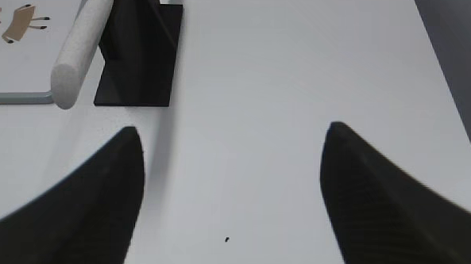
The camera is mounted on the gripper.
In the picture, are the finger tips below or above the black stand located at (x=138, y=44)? The finger tips appear below the black stand located at (x=138, y=44) in the picture.
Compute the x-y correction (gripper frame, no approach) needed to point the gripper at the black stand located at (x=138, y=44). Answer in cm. The gripper should go 9.2cm to the left and 6.2cm down.
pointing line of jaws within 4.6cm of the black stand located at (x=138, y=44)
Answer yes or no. No
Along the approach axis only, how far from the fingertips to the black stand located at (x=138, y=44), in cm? Estimated 27.6cm.
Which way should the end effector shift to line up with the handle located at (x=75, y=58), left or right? That's left.
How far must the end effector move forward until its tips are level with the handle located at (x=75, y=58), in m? I'd say 0.141m.
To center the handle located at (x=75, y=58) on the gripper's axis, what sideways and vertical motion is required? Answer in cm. To center the handle located at (x=75, y=58) on the tool axis, the gripper moves 10.1cm to the left and 2.3cm down.
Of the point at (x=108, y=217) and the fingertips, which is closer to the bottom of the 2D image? The point at (x=108, y=217) is closer to the bottom edge than the fingertips.
